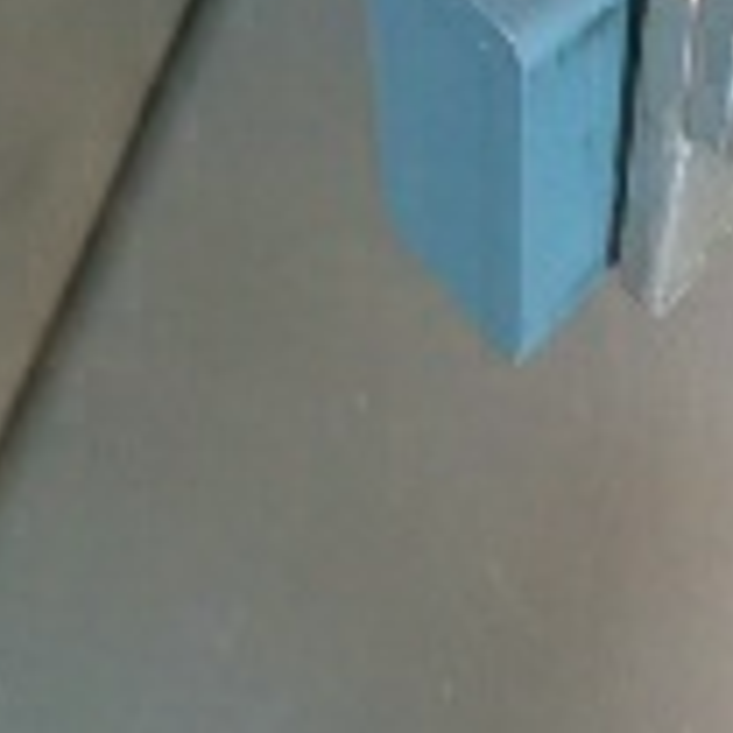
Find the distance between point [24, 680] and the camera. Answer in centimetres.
27.7 cm, roughly.
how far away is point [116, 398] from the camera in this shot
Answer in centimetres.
I'd estimate 31.1 cm.
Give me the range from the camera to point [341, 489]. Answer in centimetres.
Its depth is about 29.2 cm.
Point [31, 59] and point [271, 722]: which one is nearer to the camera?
Point [271, 722] is closer.
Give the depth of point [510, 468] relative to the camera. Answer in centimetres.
29.0 cm or so.
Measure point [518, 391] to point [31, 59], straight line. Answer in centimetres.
I get 15.3 cm.
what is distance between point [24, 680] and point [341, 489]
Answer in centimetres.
About 8.3 cm.
